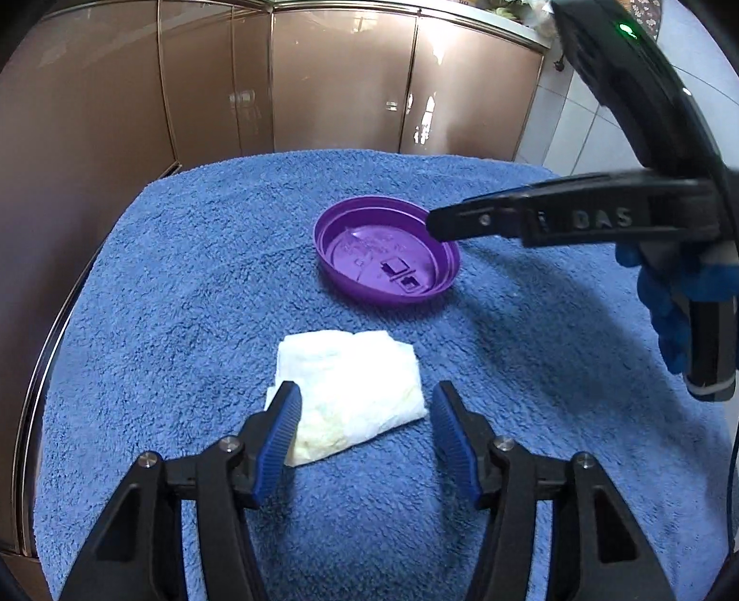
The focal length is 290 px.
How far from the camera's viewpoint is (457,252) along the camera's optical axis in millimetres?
169

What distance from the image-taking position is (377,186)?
244 mm

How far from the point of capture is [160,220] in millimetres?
200

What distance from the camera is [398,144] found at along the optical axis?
93.7cm

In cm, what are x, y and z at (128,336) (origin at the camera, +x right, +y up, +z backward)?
(-14.5, -2.0, -13.1)

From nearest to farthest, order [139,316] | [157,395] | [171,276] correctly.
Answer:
1. [157,395]
2. [139,316]
3. [171,276]

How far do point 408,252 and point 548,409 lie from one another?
0.416ft

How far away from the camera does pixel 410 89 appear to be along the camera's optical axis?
0.78 metres

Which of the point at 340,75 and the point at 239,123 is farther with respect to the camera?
the point at 340,75

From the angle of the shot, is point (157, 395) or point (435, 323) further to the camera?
point (435, 323)

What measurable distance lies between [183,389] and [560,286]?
0.26 meters

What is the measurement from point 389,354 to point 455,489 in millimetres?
68

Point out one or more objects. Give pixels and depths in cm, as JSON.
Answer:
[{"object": "towel", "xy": [190, 284], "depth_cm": 16.0}, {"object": "lid", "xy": [385, 255], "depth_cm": 18.0}]

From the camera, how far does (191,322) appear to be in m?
0.14

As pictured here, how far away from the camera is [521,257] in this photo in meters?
0.21

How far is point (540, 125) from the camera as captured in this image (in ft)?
2.48

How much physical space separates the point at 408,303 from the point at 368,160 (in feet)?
0.62

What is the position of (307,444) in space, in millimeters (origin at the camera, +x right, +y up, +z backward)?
(-24, -57, -104)
